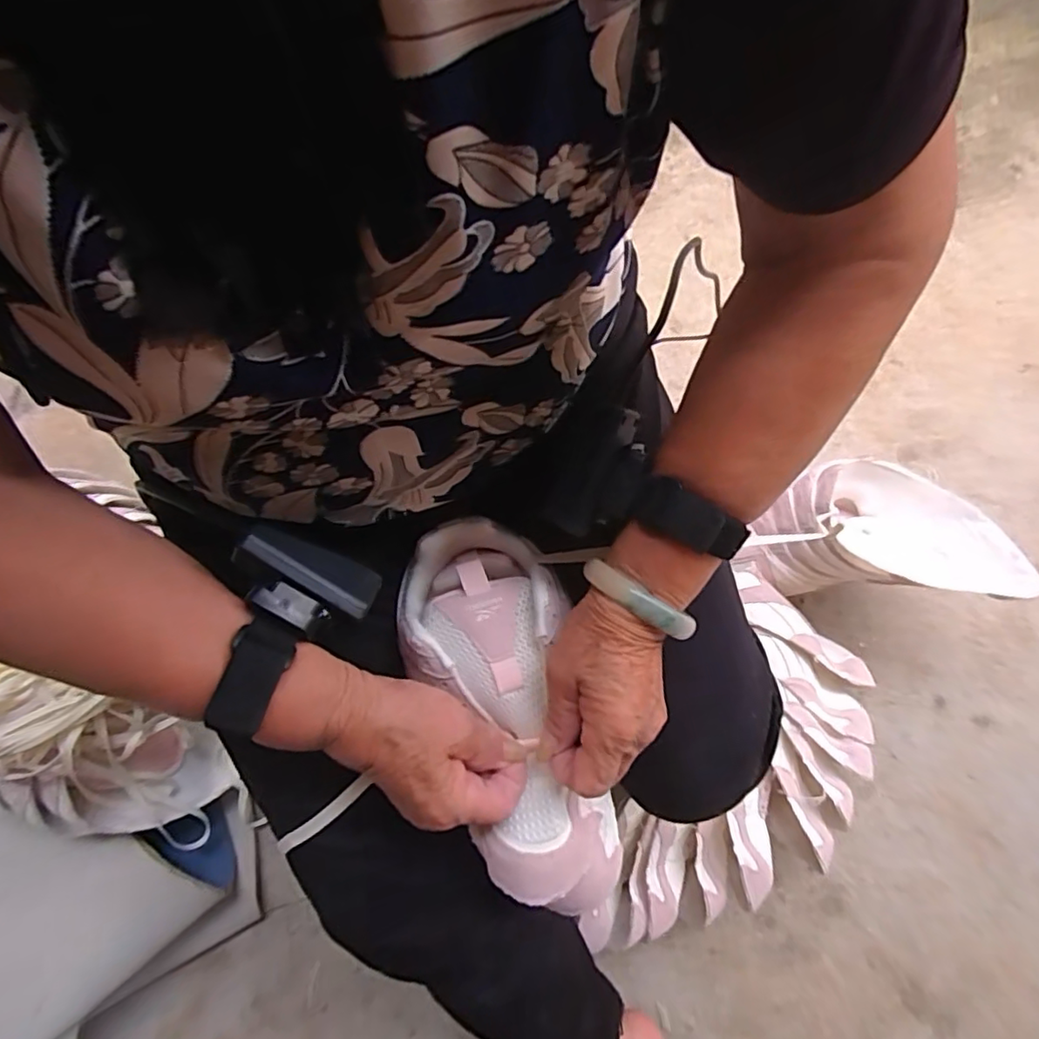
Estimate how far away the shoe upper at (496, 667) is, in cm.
35.9
